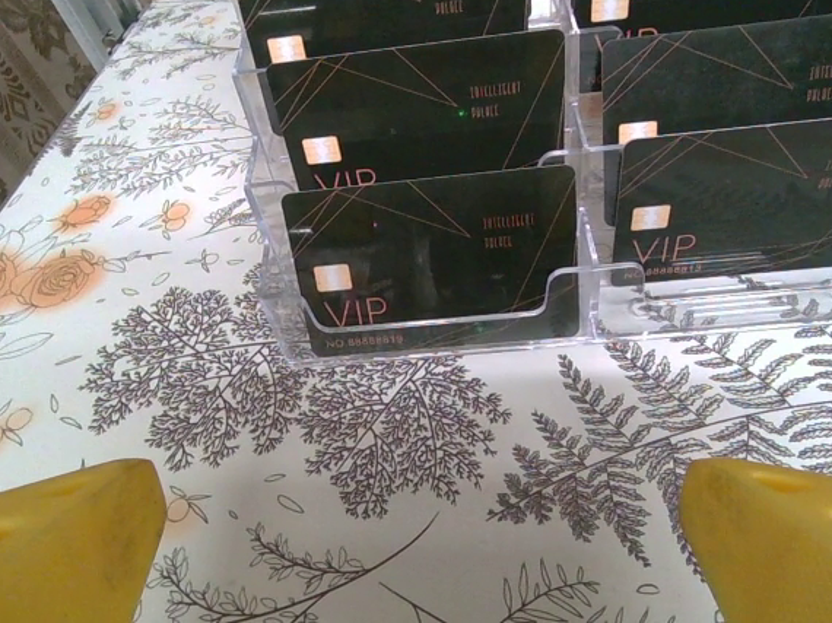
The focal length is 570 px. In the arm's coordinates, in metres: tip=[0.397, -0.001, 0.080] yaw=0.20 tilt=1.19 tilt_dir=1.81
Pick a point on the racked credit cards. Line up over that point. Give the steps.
Racked credit cards: at (429, 260)
Where the gripper would land: (470, 582)
Gap right in the image ≈ -0.005 m
Gap up in the image ≈ 0.079 m
Image right, in the arm's axes = (cos(yaw), sin(yaw)) = (cos(0.20), sin(0.20)) = (0.980, 0.199)
Image up, in the arm's axes = (-sin(yaw), cos(yaw)) = (-0.199, 0.980)
Move = gap right * image right + gap up * image up = -0.005 * (0.980, 0.199) + 0.079 * (-0.199, 0.980) = (-0.021, 0.076) m
New position = tip + move = (0.397, -0.001) + (-0.021, 0.076) = (0.376, 0.075) m
Distance to move = sqrt((-0.021)^2 + 0.076^2) = 0.079 m
Lined up before moving (within 0.02 m)? 0.079 >= 0.02, so no
